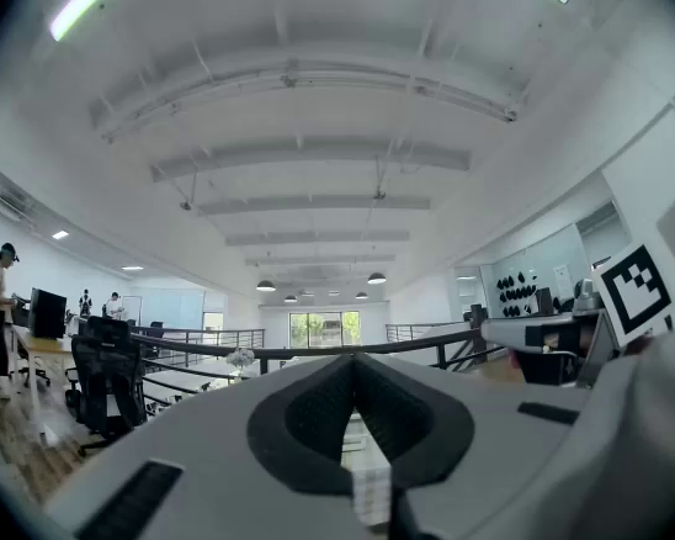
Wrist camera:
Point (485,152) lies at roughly 215 cm from the camera.
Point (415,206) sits 379 cm from the camera.
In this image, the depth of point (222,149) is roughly 230 cm.
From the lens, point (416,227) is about 485 cm away.
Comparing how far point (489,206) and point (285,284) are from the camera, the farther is point (285,284).
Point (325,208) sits 406 cm from the camera.
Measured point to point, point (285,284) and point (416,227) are 498 cm apart.
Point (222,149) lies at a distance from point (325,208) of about 237 cm.
